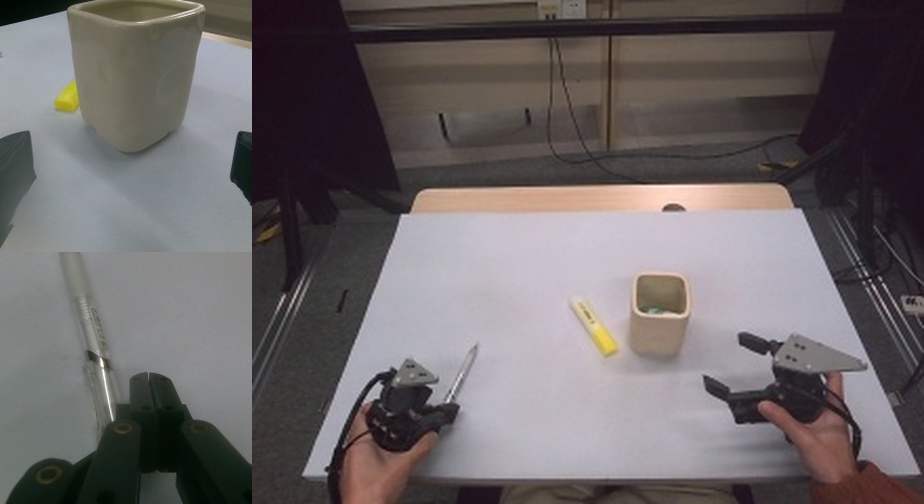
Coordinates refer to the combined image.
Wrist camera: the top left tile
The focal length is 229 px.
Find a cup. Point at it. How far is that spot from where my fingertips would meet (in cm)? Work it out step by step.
Where the fingertips would meet: at (128, 139), depth ≈ 11.2 cm
Cup: at (136, 68), depth ≈ 14.0 cm
Ahead = object depth - fingertip depth = 14.0 - 11.2 = 2.8 cm
Right of the fingertips ≈ 0.7 cm
Down from the fingertips ≈ -4.2 cm
Distance = √(ahead² + right² + down²) = √(2.8² + 0.7² + (-4.2)²) = 5.1 cm
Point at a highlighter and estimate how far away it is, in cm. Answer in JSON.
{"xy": [68, 97], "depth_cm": 24.8}
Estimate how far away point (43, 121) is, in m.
0.238
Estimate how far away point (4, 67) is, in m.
0.348
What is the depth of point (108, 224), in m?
0.148
